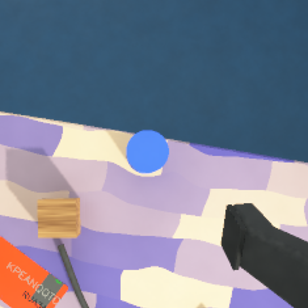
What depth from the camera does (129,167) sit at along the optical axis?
0.422 meters

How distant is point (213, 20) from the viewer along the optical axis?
132.8cm

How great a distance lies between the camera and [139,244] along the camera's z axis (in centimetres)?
41.7

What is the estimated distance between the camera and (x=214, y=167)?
1.401 feet
